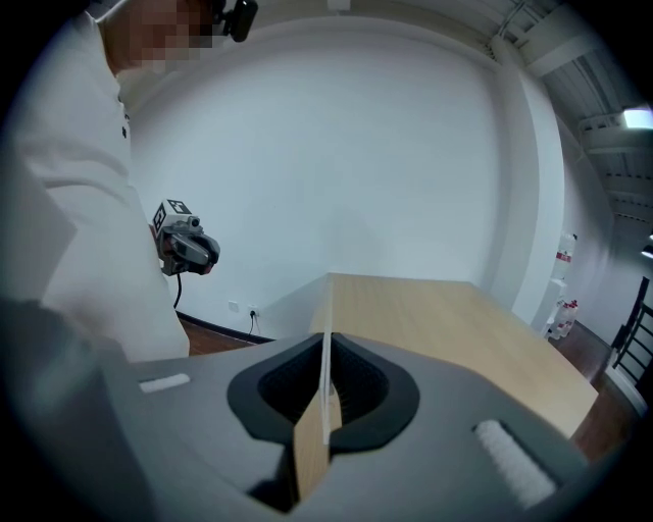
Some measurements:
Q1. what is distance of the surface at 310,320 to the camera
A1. ~1102 mm

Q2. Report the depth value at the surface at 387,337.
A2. ~431 mm

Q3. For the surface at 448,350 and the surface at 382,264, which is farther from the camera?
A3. The surface at 382,264

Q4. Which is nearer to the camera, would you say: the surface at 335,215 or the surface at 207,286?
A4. The surface at 335,215

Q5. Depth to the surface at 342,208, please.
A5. ~859 mm

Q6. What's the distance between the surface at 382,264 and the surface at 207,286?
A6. ~1425 mm

